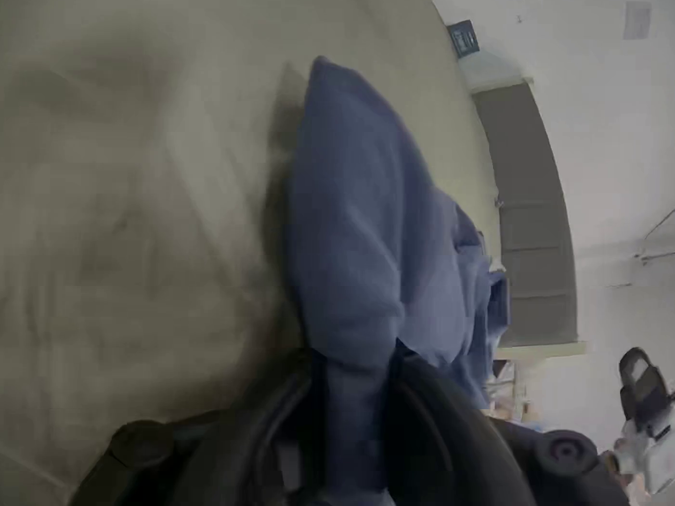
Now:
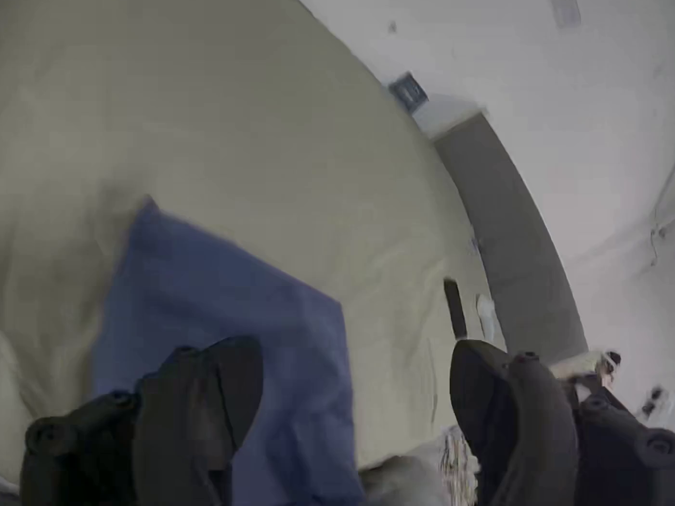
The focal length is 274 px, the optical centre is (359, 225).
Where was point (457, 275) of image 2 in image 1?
[482, 231]
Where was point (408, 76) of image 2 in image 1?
[467, 24]
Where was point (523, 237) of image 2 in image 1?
[543, 214]
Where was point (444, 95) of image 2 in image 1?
[494, 54]
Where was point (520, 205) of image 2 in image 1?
[547, 183]
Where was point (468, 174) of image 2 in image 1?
[502, 137]
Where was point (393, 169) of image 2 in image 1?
[452, 102]
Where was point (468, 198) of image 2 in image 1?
[497, 160]
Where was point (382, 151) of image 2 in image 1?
[446, 80]
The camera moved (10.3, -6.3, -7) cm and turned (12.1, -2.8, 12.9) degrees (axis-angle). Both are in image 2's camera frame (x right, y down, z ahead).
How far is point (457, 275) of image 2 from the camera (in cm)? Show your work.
Match in image 1: (482, 231)
Lens distortion: too large to triangulate
Depth by eye ≈ 76.1 cm
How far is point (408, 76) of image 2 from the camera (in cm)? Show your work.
Match in image 1: (467, 24)
Lens distortion: too large to triangulate
Depth by eye ≈ 111.0 cm
